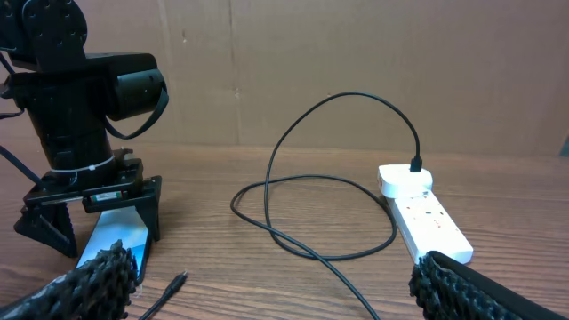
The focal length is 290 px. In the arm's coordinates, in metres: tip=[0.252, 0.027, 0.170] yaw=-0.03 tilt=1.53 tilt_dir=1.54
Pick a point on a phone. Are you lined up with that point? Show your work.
Phone: pixel (119, 225)
Where the gripper would land, going straight down: below the image
Offset right in the image ≈ -0.208 m
Offset up in the image ≈ 0.213 m
Image right, in the arm's axes = (cos(yaw), sin(yaw)) = (cos(-0.03), sin(-0.03)) = (1.000, -0.030)
Image up, in the arm's axes = (-sin(yaw), cos(yaw)) = (0.030, 1.000)
Move = offset right × image right + offset up × image up = -0.208 × (1.000, -0.030) + 0.213 × (0.030, 1.000) = (-0.202, 0.219) m
Goal = tip + move = (0.252, 0.027) + (-0.202, 0.219) = (0.050, 0.246) m
Length of the move = √((-0.202)² + 0.219²) = 0.298 m
Lined up (within 0.02 m)? 0.298 ≥ 0.02, so no
